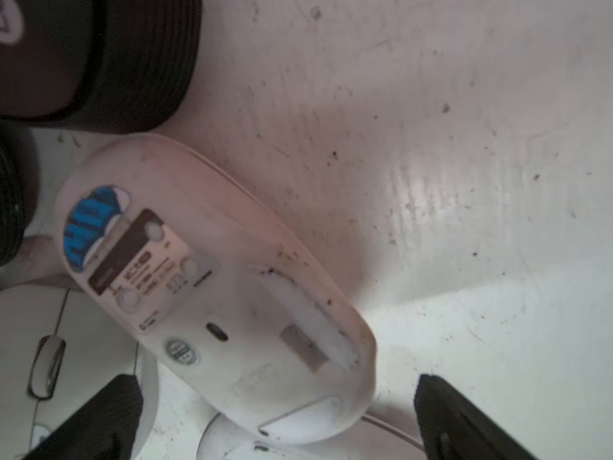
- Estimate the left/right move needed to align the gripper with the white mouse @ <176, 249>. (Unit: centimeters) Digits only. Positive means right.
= -2.5
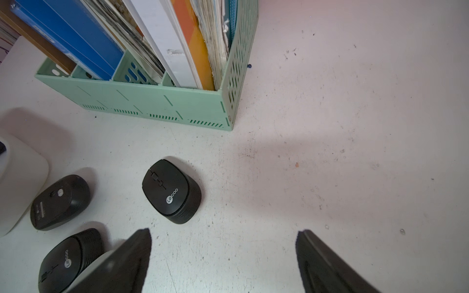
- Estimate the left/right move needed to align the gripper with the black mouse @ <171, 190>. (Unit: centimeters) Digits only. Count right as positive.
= -7.5
